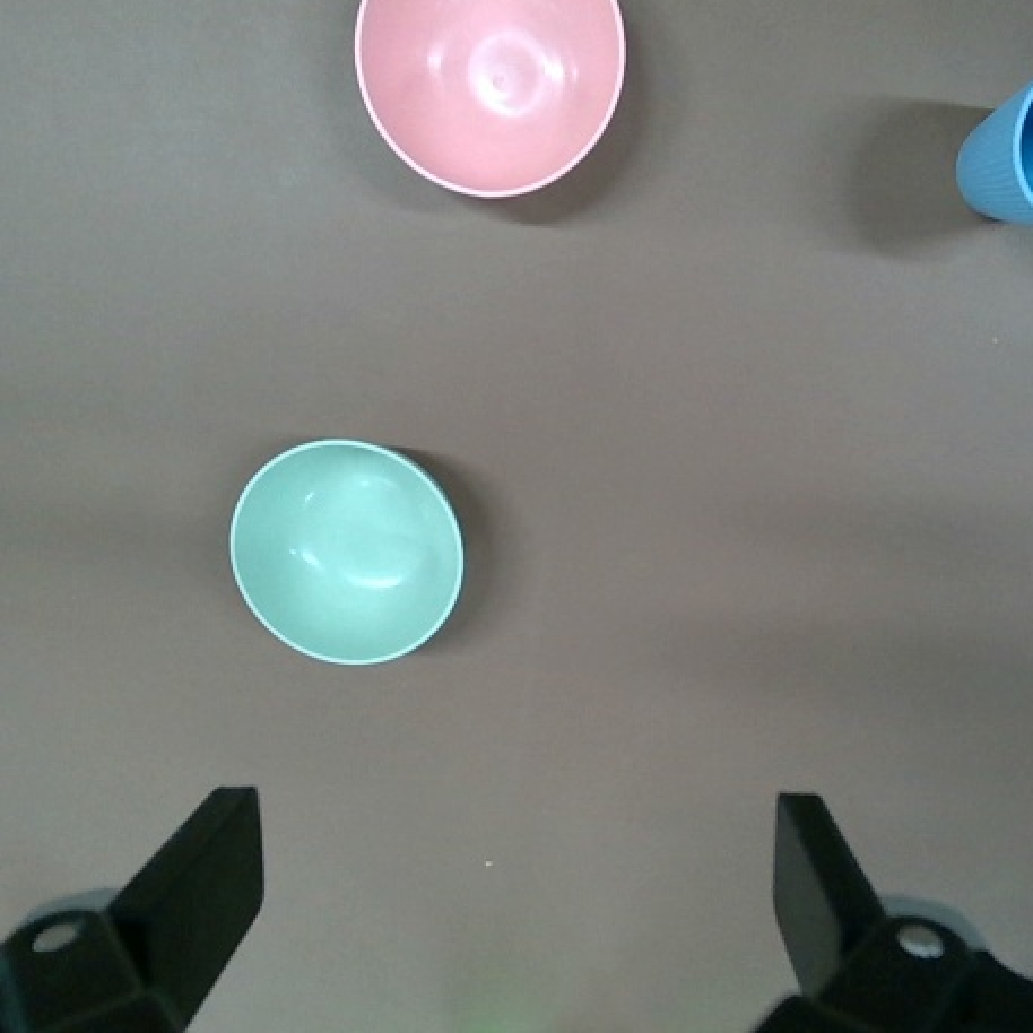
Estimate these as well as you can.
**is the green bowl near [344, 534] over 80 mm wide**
yes

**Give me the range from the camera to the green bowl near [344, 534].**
about 0.551 m

